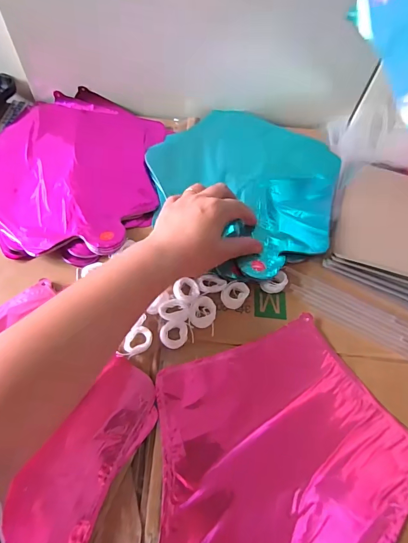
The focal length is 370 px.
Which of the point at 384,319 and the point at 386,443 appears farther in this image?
the point at 384,319

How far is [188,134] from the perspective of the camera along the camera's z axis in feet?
1.677

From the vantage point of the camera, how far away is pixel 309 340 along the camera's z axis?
1.219 feet

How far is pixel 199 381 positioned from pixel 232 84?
0.560m

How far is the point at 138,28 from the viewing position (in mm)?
612

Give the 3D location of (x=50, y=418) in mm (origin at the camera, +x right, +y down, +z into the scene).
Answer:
(-102, 98, 238)

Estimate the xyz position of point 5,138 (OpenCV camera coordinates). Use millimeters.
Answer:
(-268, -178, 483)

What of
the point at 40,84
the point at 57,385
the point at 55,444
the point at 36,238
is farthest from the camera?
the point at 40,84

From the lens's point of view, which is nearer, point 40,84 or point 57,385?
point 57,385

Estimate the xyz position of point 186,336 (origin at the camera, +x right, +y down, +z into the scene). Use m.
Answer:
(-0.019, 0.065, 0.367)

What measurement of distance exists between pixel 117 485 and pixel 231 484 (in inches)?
3.85

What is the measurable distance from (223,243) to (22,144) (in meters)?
0.307

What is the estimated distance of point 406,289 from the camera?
417 millimetres

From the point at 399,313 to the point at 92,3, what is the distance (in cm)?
60.9

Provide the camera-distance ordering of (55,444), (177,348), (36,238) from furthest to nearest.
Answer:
1. (36,238)
2. (177,348)
3. (55,444)

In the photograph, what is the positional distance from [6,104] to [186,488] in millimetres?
553

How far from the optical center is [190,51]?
0.653 metres

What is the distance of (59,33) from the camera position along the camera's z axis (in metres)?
0.529

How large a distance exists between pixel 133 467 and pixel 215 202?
0.253 m

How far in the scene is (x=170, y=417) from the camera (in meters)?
0.337

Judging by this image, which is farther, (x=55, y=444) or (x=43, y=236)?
(x=43, y=236)

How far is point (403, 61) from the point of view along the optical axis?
37.6cm

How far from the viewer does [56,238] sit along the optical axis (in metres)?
0.401
